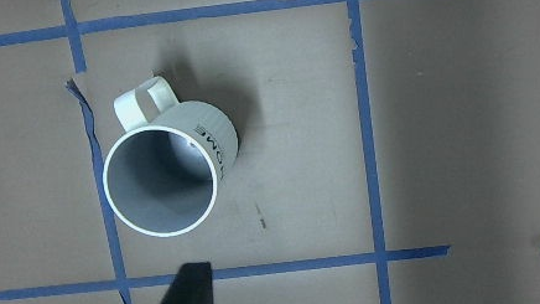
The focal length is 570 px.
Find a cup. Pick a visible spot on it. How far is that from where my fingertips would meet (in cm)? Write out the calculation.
Where the fingertips would meet: pixel (383, 276), depth: about 16.0 cm
Cup: pixel (175, 154), depth: about 51.0 cm
Ahead = object depth - fingertip depth = 51.0 - 16.0 = 35.0 cm
Right of the fingertips: about -15.8 cm
Down from the fingertips: about 1.7 cm
Total distance = sqrt(ahead^2 + right^2 + down^2) = sqrt(35.0^2 + (-15.8)^2 + 1.7^2) = 38.4 cm
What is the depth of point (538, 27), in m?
0.487
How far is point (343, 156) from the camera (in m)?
0.510
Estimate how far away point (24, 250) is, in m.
0.530
